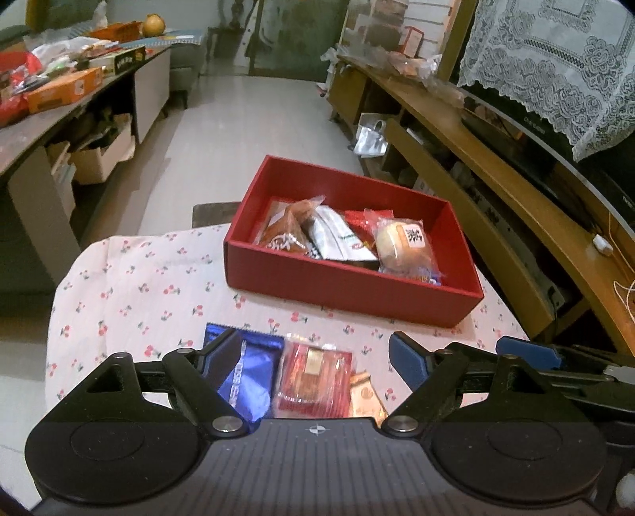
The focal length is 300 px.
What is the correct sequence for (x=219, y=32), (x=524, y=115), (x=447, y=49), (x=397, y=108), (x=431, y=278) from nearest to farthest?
(x=431, y=278) → (x=524, y=115) → (x=447, y=49) → (x=397, y=108) → (x=219, y=32)

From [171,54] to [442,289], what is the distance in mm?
1534

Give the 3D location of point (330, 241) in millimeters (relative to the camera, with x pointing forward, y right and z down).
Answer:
(343, 16, -30)

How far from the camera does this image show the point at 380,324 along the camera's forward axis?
330 mm

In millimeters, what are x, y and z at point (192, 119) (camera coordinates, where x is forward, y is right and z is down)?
(1262, -620, -740)

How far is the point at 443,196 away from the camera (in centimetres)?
59.0

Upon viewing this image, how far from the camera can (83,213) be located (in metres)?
0.539

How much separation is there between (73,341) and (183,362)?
24.5cm

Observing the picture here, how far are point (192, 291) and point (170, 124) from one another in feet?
4.187

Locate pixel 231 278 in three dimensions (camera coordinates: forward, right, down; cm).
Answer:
(31.0, -9.1, 1.2)

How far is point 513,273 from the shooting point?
416mm

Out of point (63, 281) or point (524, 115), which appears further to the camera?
point (524, 115)

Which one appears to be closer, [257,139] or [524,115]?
[524,115]

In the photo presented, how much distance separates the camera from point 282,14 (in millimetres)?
1801

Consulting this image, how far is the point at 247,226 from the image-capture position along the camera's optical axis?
1.127ft

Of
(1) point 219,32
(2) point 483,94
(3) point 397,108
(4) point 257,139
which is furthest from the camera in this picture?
(1) point 219,32

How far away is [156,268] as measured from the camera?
30.9cm

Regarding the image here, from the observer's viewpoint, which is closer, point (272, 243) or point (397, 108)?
point (272, 243)

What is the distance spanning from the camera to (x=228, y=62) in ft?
7.252

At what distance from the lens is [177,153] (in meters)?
1.016

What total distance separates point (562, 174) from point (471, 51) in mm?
450

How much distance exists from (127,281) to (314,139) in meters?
1.209

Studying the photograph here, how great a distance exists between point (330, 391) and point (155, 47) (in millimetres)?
1427
